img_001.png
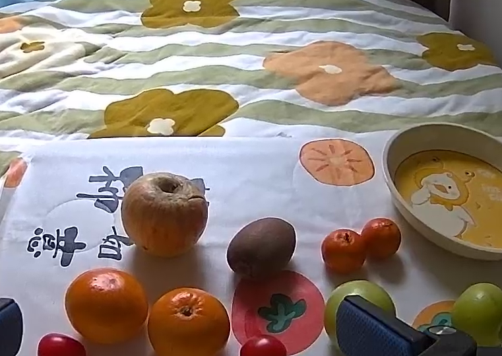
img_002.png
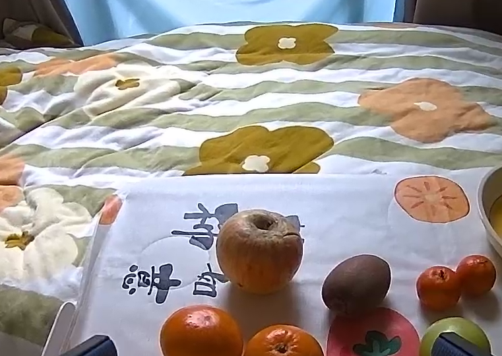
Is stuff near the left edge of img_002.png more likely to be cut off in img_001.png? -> yes
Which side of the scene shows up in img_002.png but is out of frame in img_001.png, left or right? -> left
